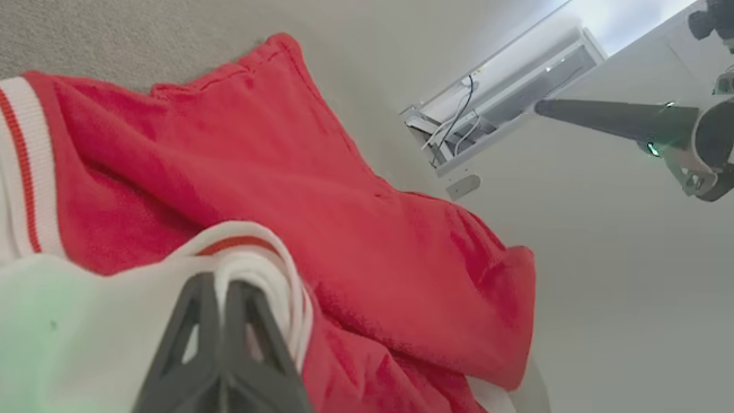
Point (x=88, y=41) nearer to the lens than point (x=173, y=34)?
yep
Compare point (x=139, y=108) with point (x=143, y=47): which one is closer to the camera? Reply in plain English.
Depth-wise, of point (x=139, y=108) and point (x=143, y=47), the nearer is point (x=139, y=108).
Please tell me the depth of point (x=23, y=27) as seen from the camera. Reply in plain English.
The camera sees point (x=23, y=27) at a depth of 18.0 centimeters.
How far away from the viewer does point (x=203, y=125) sit? Reply in plain English.
Measured from the camera, point (x=203, y=125) is 24.3 centimeters away.
How far are point (x=143, y=47) and point (x=139, y=108) from each other? Reply in plain English.
Point (x=143, y=47) and point (x=139, y=108) are 5.7 centimeters apart.
How far apart, point to point, are point (x=88, y=41) and point (x=203, y=125)? Reply in plain English.
Taking depth into account, point (x=88, y=41) and point (x=203, y=125) are 6.1 centimeters apart.
